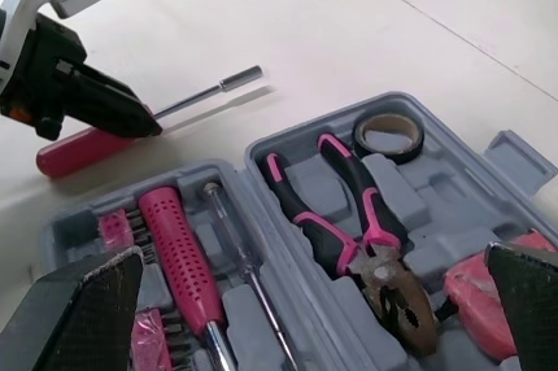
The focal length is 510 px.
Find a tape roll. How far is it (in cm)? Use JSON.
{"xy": [392, 135], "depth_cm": 32.6}
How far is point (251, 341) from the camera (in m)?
0.236
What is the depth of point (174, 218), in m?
0.290
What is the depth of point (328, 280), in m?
0.253
